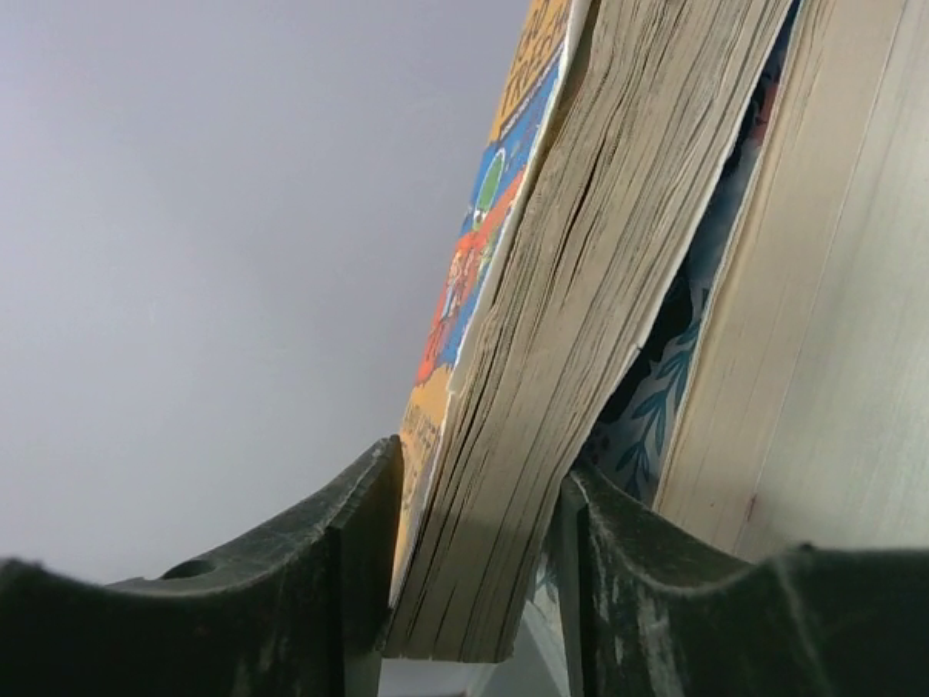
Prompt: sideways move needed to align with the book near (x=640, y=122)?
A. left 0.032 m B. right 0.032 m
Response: B.

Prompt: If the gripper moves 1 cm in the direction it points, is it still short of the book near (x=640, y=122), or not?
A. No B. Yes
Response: B.

